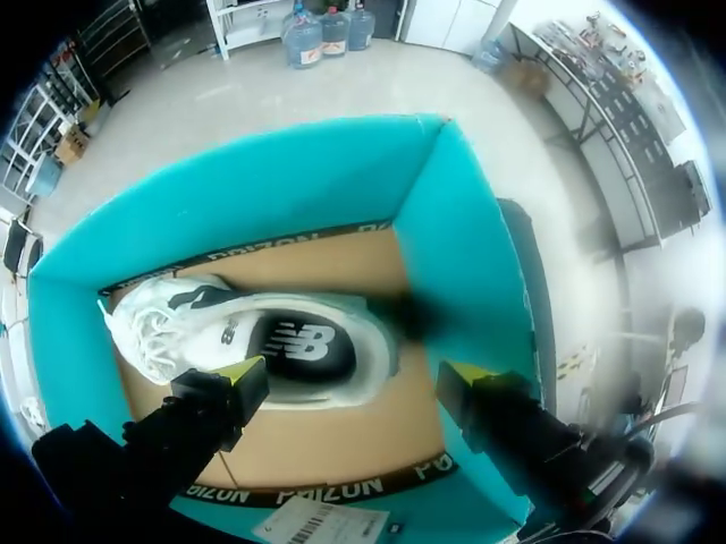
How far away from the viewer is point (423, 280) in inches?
7.88

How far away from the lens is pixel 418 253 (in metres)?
0.199

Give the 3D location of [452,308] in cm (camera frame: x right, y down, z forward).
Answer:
(6.9, 2.5, 16.1)

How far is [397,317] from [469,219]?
13.5 centimetres

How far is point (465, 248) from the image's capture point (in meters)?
0.128

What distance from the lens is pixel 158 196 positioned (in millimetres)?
97

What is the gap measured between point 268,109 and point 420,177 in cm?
28.4

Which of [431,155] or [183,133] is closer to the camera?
[431,155]

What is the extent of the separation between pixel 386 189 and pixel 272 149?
3.61 inches

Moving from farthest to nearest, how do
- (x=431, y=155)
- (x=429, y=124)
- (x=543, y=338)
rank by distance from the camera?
1. (x=543, y=338)
2. (x=431, y=155)
3. (x=429, y=124)

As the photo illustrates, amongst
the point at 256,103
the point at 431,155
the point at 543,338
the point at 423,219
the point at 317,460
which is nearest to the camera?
the point at 431,155

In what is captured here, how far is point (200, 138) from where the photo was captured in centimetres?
26.2

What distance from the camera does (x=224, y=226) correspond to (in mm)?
159

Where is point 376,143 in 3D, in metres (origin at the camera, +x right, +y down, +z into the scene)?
(0.011, -0.069, 0.114)

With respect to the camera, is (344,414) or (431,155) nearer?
(431,155)

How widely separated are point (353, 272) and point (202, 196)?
154 mm

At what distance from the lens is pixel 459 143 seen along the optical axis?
10.4cm

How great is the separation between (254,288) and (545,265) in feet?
1.270

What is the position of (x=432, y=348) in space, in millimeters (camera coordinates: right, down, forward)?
(72, 70, 207)

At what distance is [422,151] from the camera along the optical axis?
0.127m

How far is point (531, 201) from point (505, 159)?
82 millimetres

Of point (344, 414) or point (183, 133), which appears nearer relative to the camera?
point (344, 414)

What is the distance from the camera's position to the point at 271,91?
29.3cm
